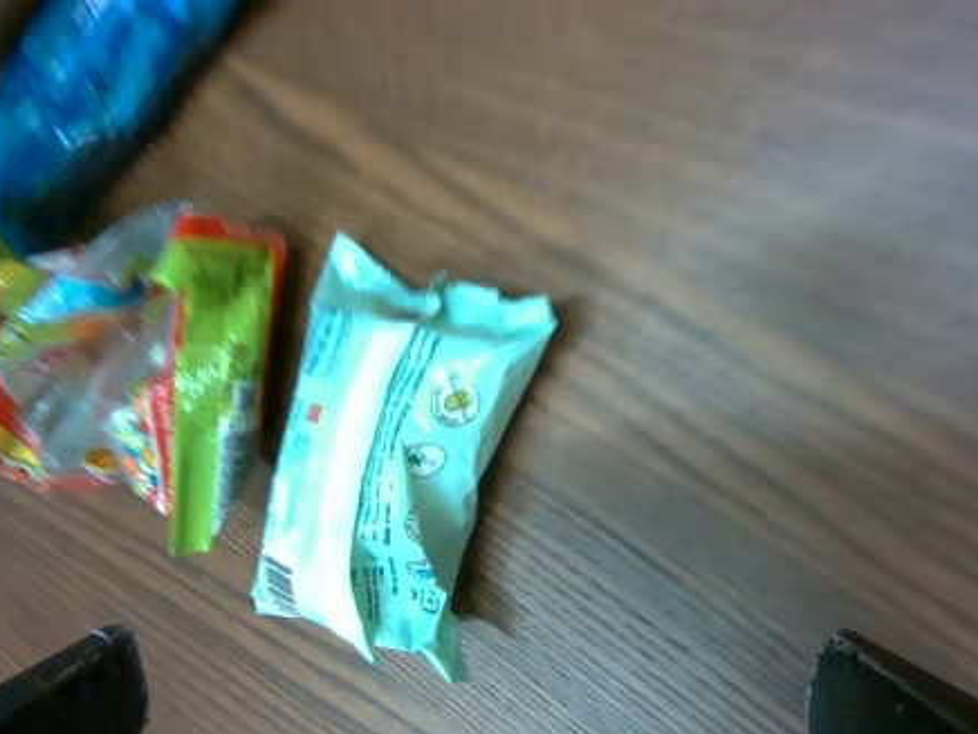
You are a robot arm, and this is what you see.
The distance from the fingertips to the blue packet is 228 mm.
